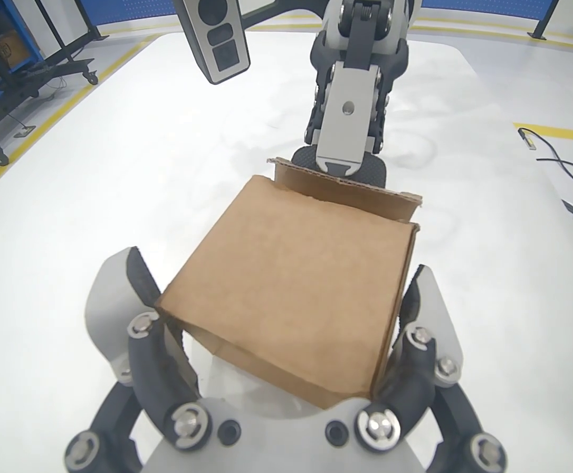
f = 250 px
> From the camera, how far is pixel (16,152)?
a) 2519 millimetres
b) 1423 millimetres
b
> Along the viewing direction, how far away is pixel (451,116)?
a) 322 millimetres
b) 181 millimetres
a
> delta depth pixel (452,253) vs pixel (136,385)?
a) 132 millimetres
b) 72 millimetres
a
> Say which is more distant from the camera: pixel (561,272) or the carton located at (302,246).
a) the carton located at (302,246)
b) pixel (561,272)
b
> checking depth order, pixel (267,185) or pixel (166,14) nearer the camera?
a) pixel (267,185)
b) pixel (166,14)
a
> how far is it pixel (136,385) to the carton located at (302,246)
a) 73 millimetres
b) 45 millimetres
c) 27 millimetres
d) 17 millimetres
a
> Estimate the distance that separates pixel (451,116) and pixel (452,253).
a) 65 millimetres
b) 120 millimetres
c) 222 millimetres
c
